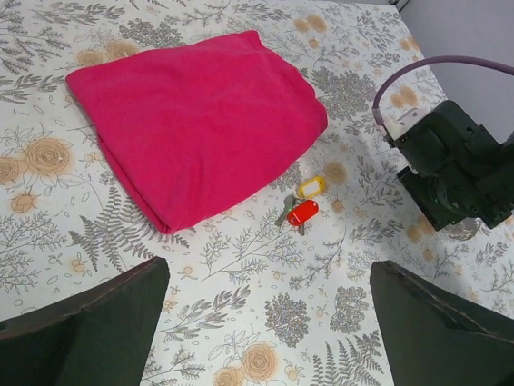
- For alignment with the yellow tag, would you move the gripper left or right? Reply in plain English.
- To reach the yellow tag, the hand has to go right.
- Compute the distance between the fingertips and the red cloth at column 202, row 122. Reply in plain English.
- Distance from the claw tips to the red cloth is estimated at 33.4 centimetres.
